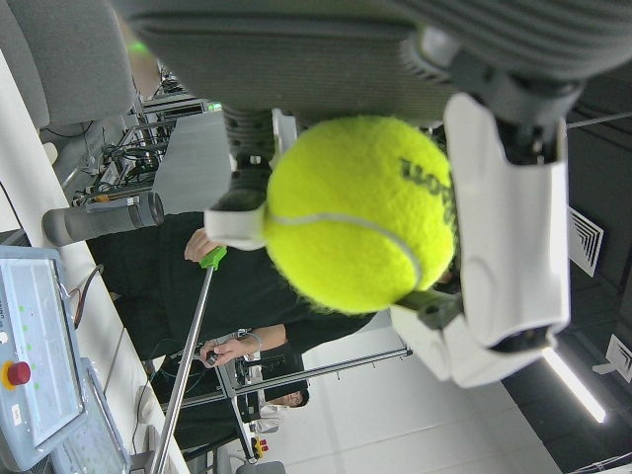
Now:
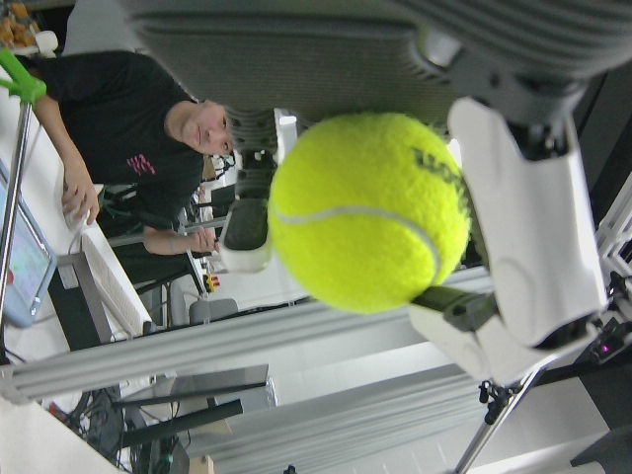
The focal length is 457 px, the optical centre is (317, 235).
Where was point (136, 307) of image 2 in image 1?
out of view
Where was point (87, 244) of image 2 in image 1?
[153, 436]
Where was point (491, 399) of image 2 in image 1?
out of view
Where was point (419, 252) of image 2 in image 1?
moved
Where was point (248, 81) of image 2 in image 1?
on the gripper
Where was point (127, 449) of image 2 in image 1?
out of view
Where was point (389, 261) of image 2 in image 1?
moved
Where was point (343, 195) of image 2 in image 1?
moved
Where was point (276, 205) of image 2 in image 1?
moved
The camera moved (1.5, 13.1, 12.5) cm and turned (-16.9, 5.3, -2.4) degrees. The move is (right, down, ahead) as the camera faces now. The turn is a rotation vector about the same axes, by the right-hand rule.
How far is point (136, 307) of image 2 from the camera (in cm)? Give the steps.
Match in image 1: out of view, so can't triangulate
Estimated depth ~ 156.4 cm
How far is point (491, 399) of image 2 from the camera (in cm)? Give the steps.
Match in image 1: out of view, so can't triangulate
Estimated depth ~ 111.1 cm
